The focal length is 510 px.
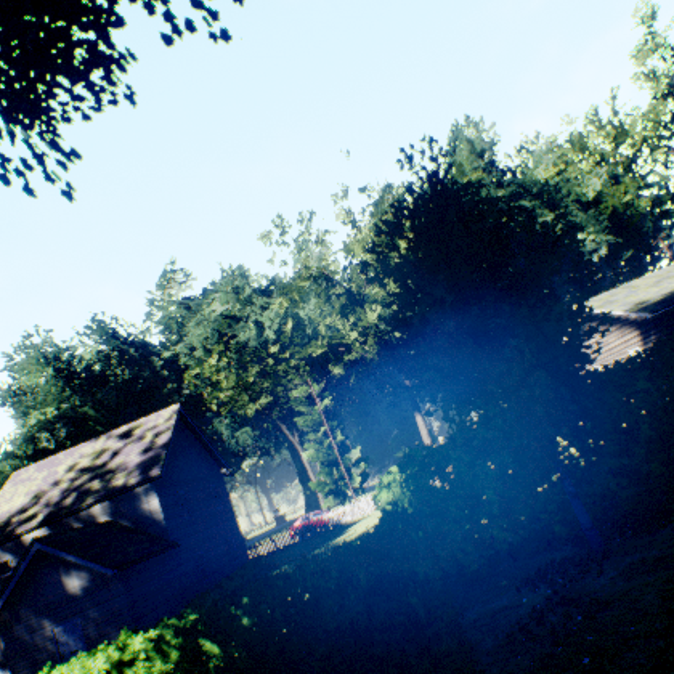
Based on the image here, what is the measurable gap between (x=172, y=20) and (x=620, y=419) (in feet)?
38.0

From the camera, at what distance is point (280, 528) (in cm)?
7785

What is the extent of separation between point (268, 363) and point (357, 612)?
6596 centimetres

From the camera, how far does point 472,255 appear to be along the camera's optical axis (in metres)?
10.9

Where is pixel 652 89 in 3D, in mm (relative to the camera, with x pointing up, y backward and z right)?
(16500, -33513, 21051)

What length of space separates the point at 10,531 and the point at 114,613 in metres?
10.4

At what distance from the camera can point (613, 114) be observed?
36709 millimetres

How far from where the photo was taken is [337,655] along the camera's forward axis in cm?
468

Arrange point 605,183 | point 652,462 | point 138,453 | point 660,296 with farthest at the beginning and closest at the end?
point 605,183 → point 138,453 → point 660,296 → point 652,462

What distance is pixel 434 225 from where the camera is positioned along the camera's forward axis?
35.9 feet

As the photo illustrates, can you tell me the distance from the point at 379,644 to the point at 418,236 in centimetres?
831

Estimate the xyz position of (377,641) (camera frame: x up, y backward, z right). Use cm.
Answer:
(-282, -470, 39)

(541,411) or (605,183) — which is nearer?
(541,411)

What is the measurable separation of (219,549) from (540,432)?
2615cm

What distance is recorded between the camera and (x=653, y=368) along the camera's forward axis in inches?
444

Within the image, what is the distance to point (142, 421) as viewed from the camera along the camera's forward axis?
3264 centimetres

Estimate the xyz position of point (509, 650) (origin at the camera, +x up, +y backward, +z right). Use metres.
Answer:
(-4.63, -7.38, 2.55)

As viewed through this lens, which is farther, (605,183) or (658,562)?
(605,183)

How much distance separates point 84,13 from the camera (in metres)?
10.4

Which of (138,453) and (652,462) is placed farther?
(138,453)

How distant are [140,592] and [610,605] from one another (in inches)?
791

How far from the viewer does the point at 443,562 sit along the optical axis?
11323 mm

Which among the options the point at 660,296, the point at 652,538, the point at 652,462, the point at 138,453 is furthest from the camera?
the point at 138,453
